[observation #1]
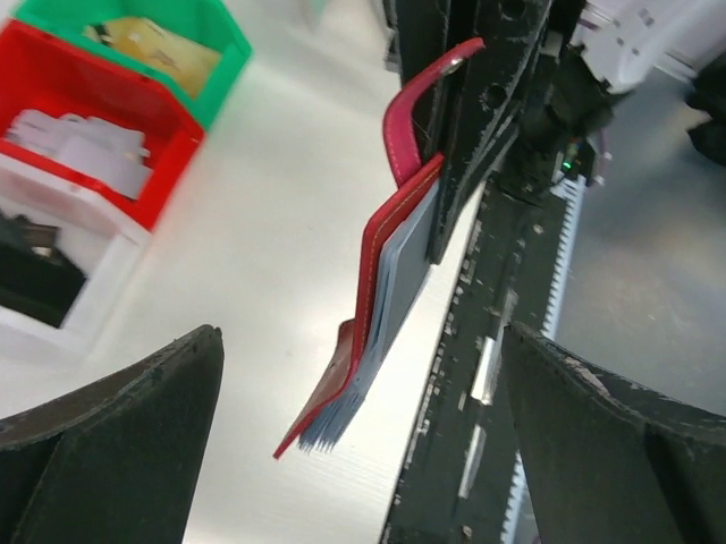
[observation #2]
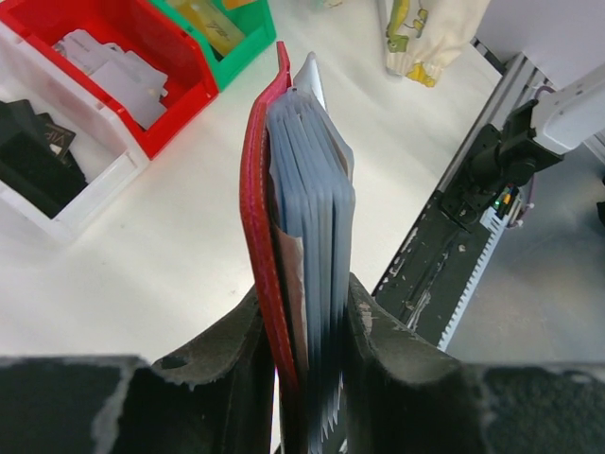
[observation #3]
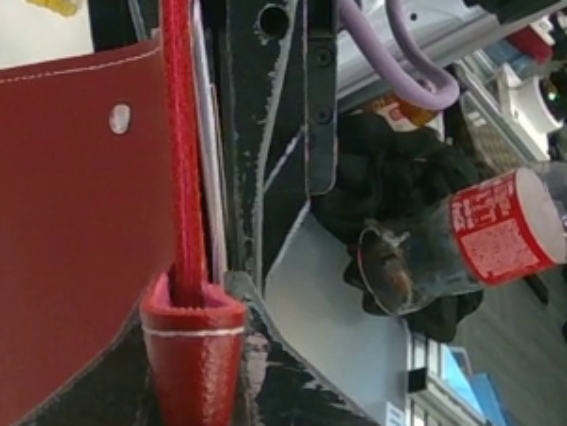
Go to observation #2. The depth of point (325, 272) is 3.4 inches.
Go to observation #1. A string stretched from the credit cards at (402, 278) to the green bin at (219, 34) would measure 18.1 inches.
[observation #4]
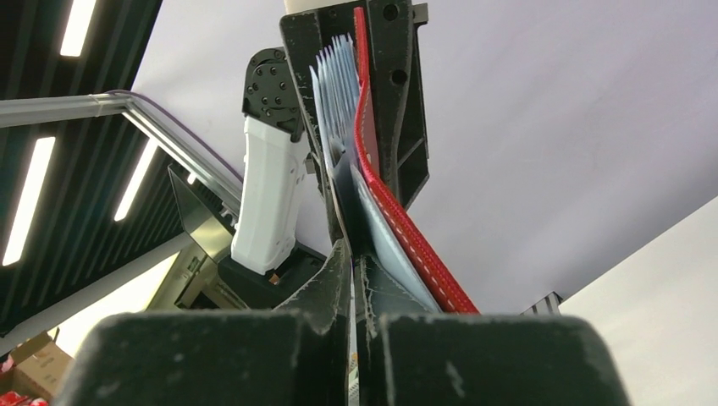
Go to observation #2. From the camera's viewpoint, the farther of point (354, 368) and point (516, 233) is point (516, 233).
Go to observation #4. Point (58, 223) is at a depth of 105.9 inches.
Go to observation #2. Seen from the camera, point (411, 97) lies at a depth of 25.0 inches.
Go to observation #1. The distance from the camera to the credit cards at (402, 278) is 7.0 inches.
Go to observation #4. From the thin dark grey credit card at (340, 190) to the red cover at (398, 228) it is 1.0 inches.
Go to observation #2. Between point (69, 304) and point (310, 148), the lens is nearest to point (310, 148).
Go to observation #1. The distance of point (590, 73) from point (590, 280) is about 9.5 inches.
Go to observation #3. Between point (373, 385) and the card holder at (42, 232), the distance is 30.6 inches.
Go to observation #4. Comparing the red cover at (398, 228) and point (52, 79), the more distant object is point (52, 79).
